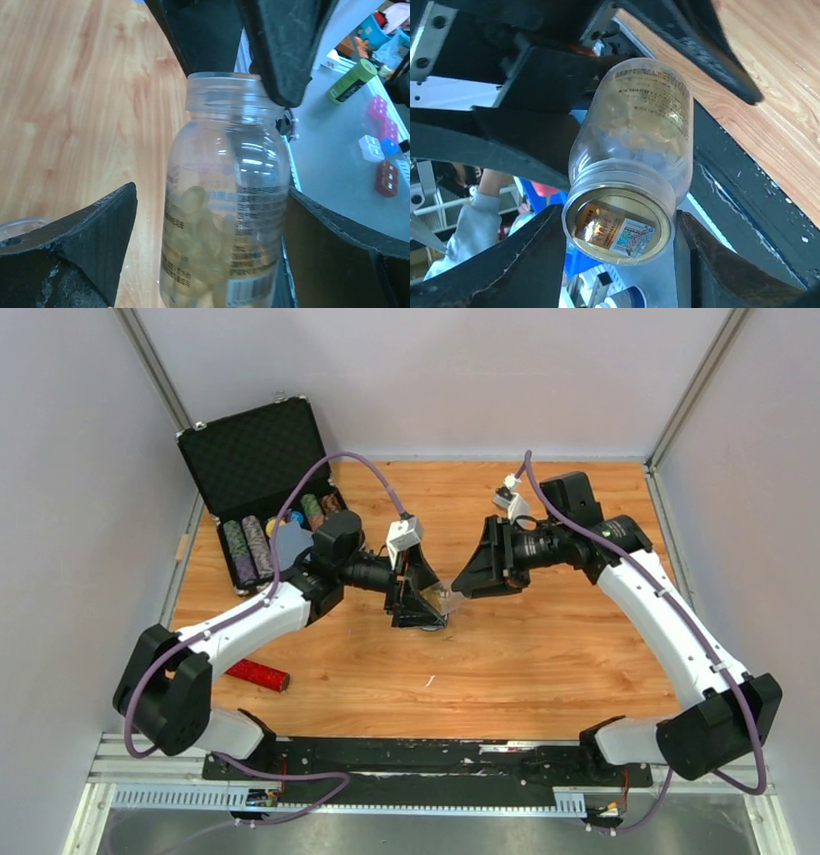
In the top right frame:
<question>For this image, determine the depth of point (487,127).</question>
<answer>7.2 inches.</answer>
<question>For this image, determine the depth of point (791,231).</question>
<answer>16.4 inches.</answer>
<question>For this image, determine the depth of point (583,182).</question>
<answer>5.3 inches.</answer>
